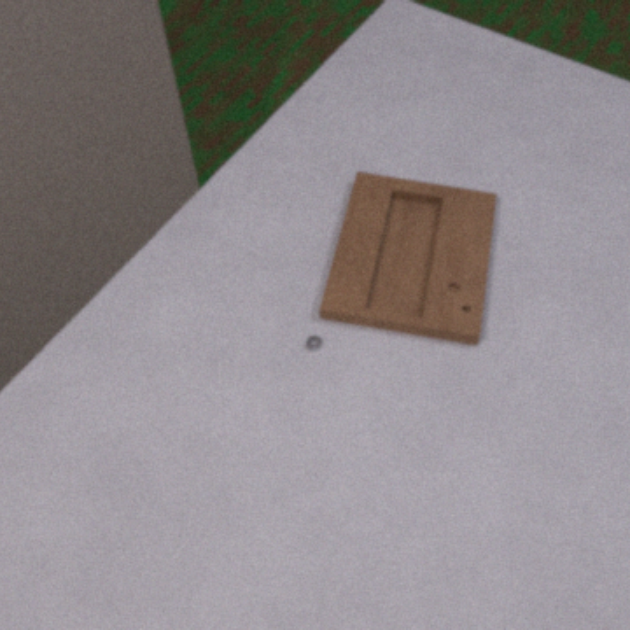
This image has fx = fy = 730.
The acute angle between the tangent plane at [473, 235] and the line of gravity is 90°.
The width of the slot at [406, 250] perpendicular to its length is 4.2 cm.
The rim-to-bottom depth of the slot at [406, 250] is 0.9 cm.
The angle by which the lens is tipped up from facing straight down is 34°.
